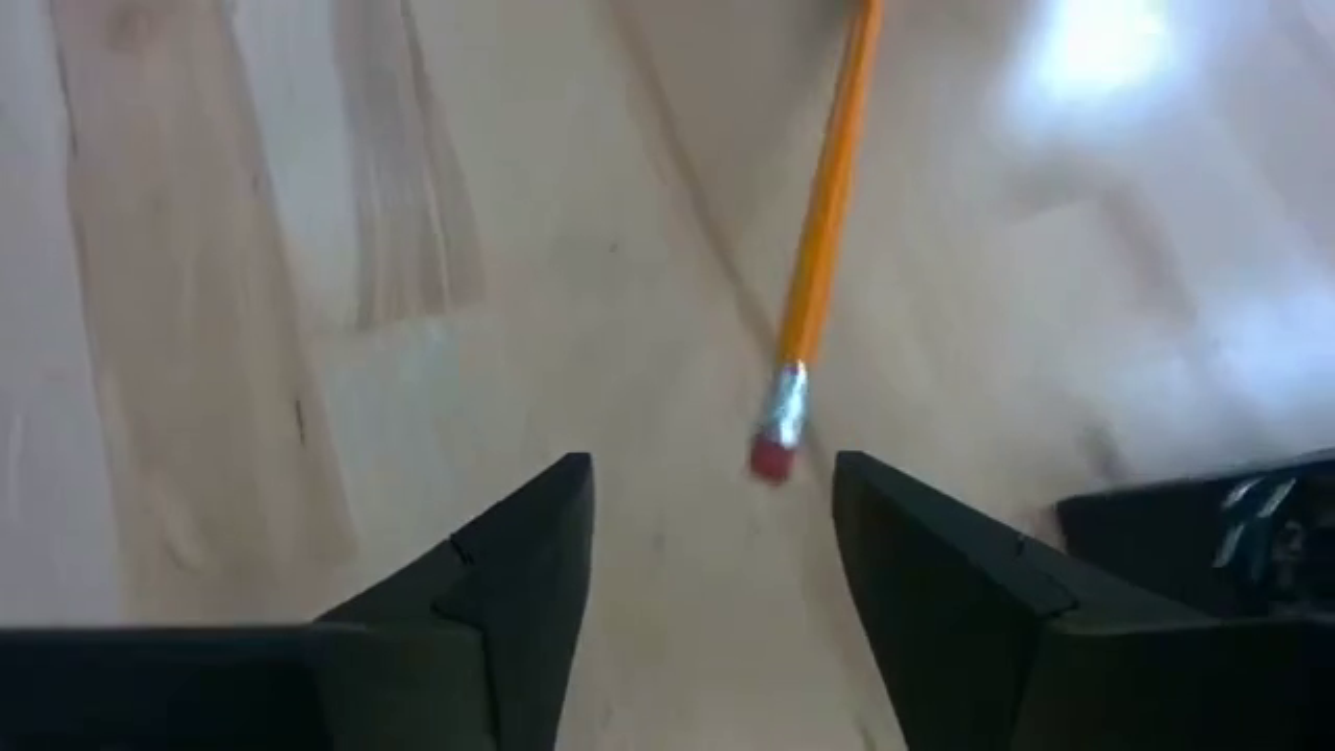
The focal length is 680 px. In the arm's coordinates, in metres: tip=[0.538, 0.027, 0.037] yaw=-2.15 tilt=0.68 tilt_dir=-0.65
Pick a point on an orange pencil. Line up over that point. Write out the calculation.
Orange pencil: pixel (777, 441)
Spot straight below the gripper: (696, 524)
Offset right in the picture ~ 0.018 m
Offset up in the picture ~ 0.019 m
Picture right, in the arm's axes = (cos(yaw), sin(yaw)) = (cos(-2.15), sin(-2.15)) = (-0.547, -0.837)
Picture up, in the arm's axes = (-sin(yaw), cos(yaw)) = (0.837, -0.547)
Move = offset right * picture right + offset up * picture up = 0.018 * (-0.547, -0.837) + 0.019 * (0.837, -0.547) = (0.006, -0.025) m
Goal = tip + move = (0.538, 0.027) + (0.006, -0.025) = (0.544, 0.002) m
Length of the move = sqrt(0.006**2 + (-0.025)**2) = 0.026 m
Lined up already (within 0.02 m)? 0.026 >= 0.02, so no
